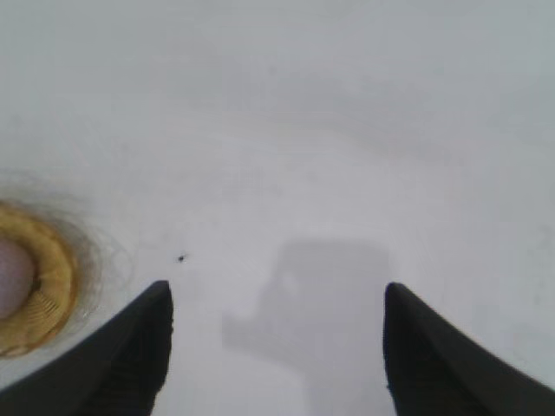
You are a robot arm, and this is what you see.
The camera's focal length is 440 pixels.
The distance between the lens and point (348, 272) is 34.2 centimetres.
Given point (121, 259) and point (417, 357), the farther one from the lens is point (121, 259).
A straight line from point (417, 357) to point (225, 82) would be 32.3 centimetres long.
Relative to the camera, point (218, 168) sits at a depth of 36.6 centimetres.
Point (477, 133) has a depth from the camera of 35.0 centimetres.
